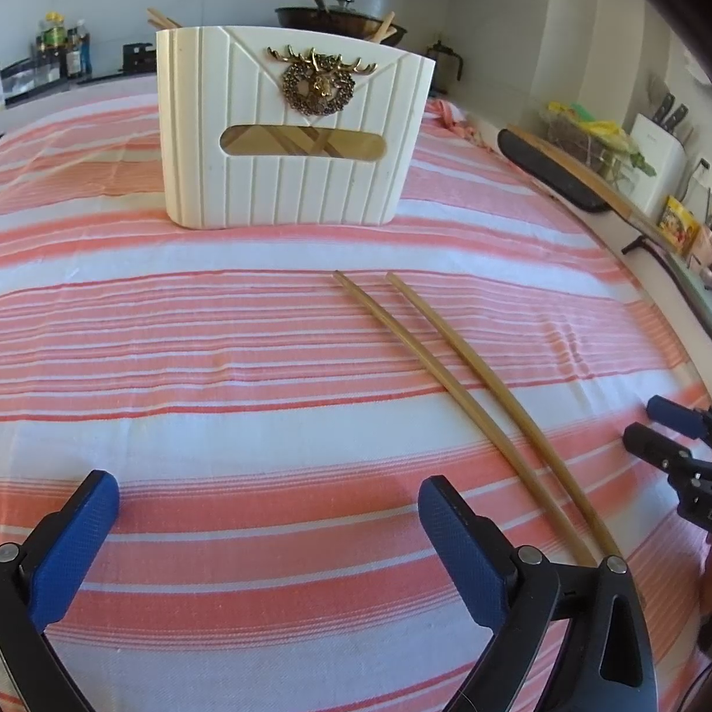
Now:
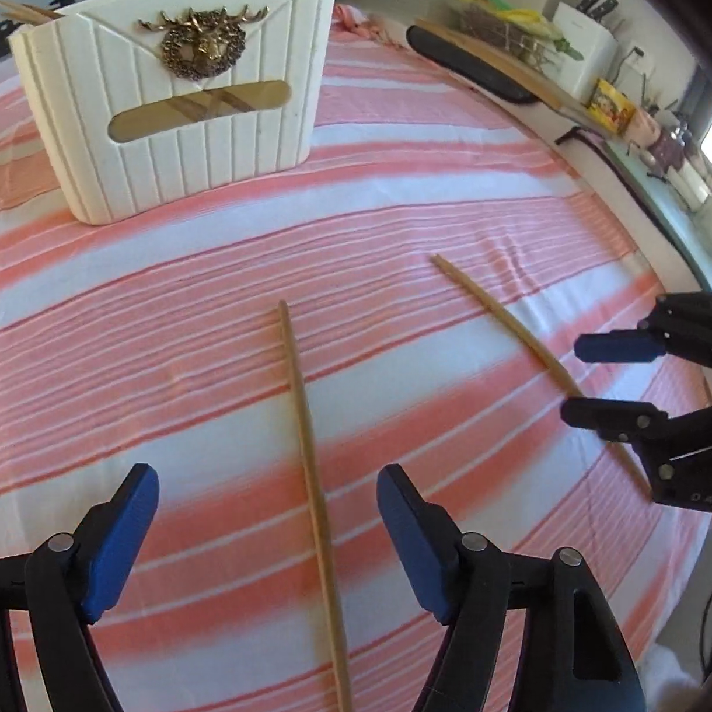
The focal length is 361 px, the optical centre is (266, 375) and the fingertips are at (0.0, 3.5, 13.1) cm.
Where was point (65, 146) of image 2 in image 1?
[180, 141]
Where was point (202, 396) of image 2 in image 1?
[244, 388]
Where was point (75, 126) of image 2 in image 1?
[194, 125]
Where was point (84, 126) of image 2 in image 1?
[201, 129]
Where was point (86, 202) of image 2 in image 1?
[183, 201]
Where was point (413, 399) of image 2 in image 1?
[457, 445]
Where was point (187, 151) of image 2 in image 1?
[285, 180]
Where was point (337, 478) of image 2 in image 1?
[363, 502]
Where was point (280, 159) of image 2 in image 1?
[366, 213]
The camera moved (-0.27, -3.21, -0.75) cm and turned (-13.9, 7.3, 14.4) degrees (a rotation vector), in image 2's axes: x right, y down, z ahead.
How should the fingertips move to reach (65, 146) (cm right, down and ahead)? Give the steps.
Match in image 1: (180, 141)
Lens distortion: too large to triangulate
Depth ≈ 12.6 cm
Right of the camera ≈ -9.5 cm
Down from the camera ≈ -10.9 cm
From the fingertips = (right, down, depth) - fingertips = (-9.5, -10.9, 12.6) - (0.0, 3.5, 13.1) = (-9.5, -14.4, -0.5) cm
Between the fingers? no
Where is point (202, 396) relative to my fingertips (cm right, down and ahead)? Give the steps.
Match in image 1: (244, 388)
Lens distortion: small
Without the rotation = (244, 388) rotated by (13.9, -7.3, -14.4) degrees = (189, 311)
Disparity in y = 311 - 396 = -85 px
Pixels from centre = 311 - 375 = -64 px
Depth = (focal length × move down - pixels from centre × move ahead) / disparity = (361 × (-3.21) - (-64) × (-0.75)) / (-85) = (-1158.81 - 48) / (-85) = -1206.81 / (-85) = 14.2 cm
Right of the camera = (x - centre x) × depth / focal length = (202 - 266) × 14.2 / 361 = -2.5 cm
Down from the camera = (y - centre y) × depth / focal length = (396 - 375) × 14.2 / 361 = 0.8 cm
From the fingertips = (right, down, depth) - fingertips = (-2.5, 0.8, 14.2) - (0.0, 3.5, 13.1) = (-2.5, -2.7, 1.1) cm
Between the fingers? no
